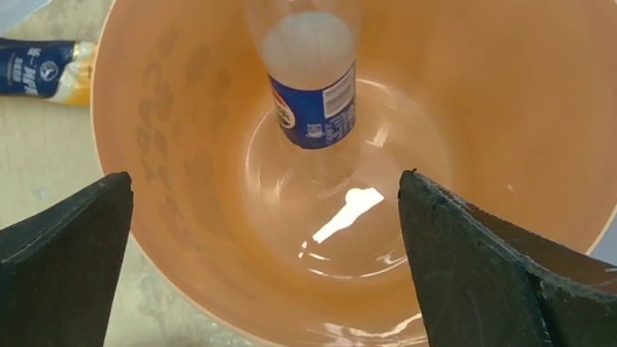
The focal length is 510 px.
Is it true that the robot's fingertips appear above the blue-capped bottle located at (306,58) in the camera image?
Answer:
No.
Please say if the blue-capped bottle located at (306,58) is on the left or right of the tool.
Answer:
In this image, the blue-capped bottle located at (306,58) sits on the gripper's right.
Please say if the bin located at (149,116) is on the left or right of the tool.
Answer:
In this image, the bin located at (149,116) sits on the gripper's left.
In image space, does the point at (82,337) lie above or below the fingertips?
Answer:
The point at (82,337) appears below the fingertips in the image.
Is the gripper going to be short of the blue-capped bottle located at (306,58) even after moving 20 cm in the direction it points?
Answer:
no
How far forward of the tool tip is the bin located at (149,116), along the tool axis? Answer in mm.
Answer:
Moving straight along its axis, the tool tip reaches the level of the bin located at (149,116) after 109 mm.
